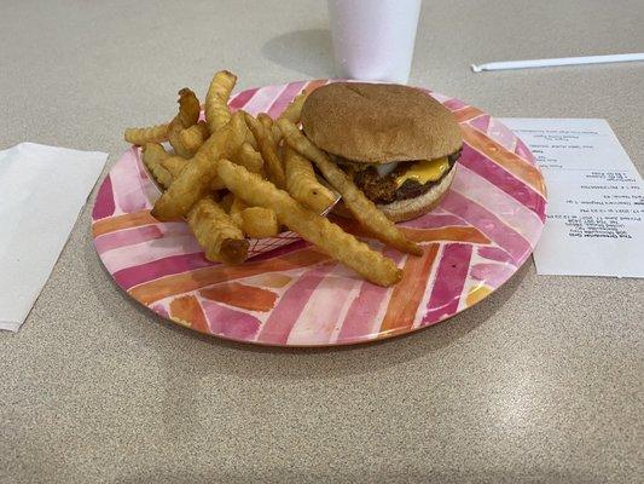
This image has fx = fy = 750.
Query: Judge whether the burger patty lies more than 1 m away from the camera. Answer yes or no.
Result: no
Query: Judge whether the french fry @ 311,225 lies more than 0.2 m away from the camera. Answer yes or no.
Result: yes
Query: Judge whether the bottom bun @ 408,203 lies more than 0.8 m away from the camera. Answer yes or no.
Result: no
Query: Judge whether the pink and orange patterned plate @ 306,272 lies more than 0.68 m away from the camera. Answer yes or no.
Result: no
Query: Judge whether the top bun @ 379,122 lies more than 0.85 m away from the camera. Answer yes or no.
Result: no
